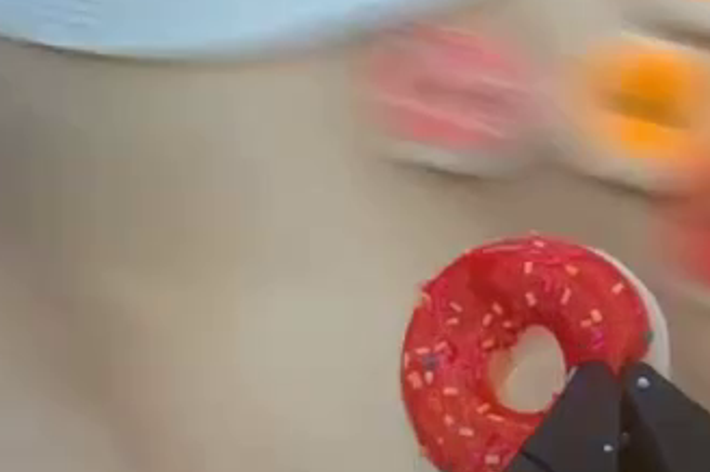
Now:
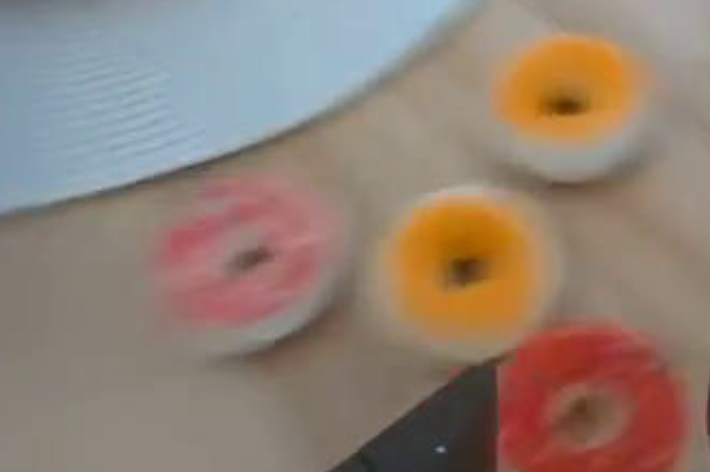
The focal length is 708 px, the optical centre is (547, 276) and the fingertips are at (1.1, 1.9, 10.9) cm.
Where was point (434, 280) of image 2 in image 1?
[625, 114]
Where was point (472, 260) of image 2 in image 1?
[657, 106]
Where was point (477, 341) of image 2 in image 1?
[665, 166]
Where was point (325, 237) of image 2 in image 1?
[522, 76]
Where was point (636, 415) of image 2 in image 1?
out of view
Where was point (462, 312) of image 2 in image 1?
[653, 142]
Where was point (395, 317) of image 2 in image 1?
[593, 144]
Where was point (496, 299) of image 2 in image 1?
[679, 134]
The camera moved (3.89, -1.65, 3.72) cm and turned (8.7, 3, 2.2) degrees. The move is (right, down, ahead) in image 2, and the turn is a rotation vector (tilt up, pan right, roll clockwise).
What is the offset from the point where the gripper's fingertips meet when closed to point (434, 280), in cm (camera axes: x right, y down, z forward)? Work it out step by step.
Match in image 1: (625, 114)
Lens distortion: small
Without the rotation = (625, 114) rotated by (-8.7, -3, -2.2) degrees = (582, 223)
Disparity in x = 582 - 434 = 148 px
Pixels from centre = 582 - 547 = 35 px
Depth = (focal length * move right - pixels from centre * move ahead) / disparity = (708 * 3.89 - 35 * 3.72) / 148 = (2754.12 - 130.2) / 148 = 2623.92 / 148 = 17.7 cm
Right of the camera = (x - centre x) * depth / focal length = (434 - 547) * 17.7 / 708 = -2.8 cm
Down from the camera = (y - centre y) * depth / focal length = (280 - 276) * 17.7 / 708 = 0.1 cm
Offset = (right, down, depth) - fingertips = (-2.8, 0.1, 17.7) - (1.1, 1.9, 10.9) = (-3.9, -1.8, 6.8) cm
Would closing now pinch that exact spot? no
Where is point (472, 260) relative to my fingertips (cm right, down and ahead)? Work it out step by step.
Match in image 1: (657, 106)
Lens distortion: small
Without the rotation = (657, 106) rotated by (-8.7, -3, -2.2) degrees = (613, 214)
Disparity in x = 613 - 472 = 141 px
Pixels from centre = 613 - 547 = 66 px
Depth = (focal length * move right - pixels from centre * move ahead) / disparity = (708 * 3.89 - 66 * 3.72) / 141 = (2754.12 - 245.52) / 141 = 2508.6 / 141 = 17.8 cm
Right of the camera = (x - centre x) * depth / focal length = (472 - 547) * 17.8 / 708 = -1.9 cm
Down from the camera = (y - centre y) * depth / focal length = (260 - 276) * 17.8 / 708 = -0.4 cm
Offset = (right, down, depth) - fingertips = (-1.9, -0.4, 17.8) - (1.1, 1.9, 10.9) = (-3.0, -2.3, 6.9) cm
Would closing now pinch that exact spot? no
